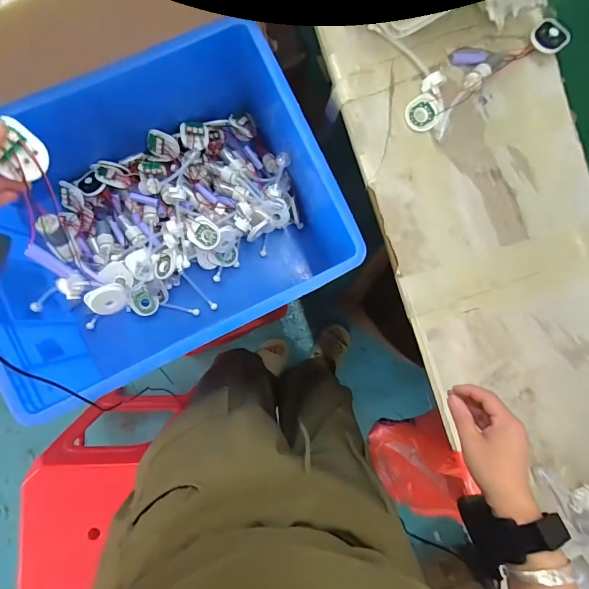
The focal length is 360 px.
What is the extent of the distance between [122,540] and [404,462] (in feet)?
1.641

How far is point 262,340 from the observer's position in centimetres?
126.5

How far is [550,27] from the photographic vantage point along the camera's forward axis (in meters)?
0.538

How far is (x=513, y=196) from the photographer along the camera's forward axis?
1.832ft

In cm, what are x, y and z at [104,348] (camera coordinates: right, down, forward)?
(-37.4, 10.7, 71.0)

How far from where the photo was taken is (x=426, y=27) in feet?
1.798

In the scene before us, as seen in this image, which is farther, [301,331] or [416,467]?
[301,331]

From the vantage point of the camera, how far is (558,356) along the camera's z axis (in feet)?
1.839

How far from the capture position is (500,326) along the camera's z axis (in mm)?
551

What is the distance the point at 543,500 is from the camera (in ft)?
1.790

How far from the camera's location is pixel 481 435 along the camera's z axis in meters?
0.362

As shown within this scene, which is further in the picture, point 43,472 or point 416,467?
point 43,472

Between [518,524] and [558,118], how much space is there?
569mm

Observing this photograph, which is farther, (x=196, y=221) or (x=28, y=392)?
(x=196, y=221)

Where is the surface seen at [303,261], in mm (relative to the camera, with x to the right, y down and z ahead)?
(20, -70, 763)

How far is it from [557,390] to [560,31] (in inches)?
21.11

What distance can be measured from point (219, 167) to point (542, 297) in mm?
584

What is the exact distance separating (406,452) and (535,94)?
64.0 centimetres

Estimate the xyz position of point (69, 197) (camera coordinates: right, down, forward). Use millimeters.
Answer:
(-419, -181, 671)

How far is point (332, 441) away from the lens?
56.1cm

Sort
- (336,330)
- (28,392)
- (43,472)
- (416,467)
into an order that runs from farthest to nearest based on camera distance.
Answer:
(336,330) → (43,472) → (416,467) → (28,392)

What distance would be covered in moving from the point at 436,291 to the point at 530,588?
1.145ft

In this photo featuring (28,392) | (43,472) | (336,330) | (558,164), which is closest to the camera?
(28,392)
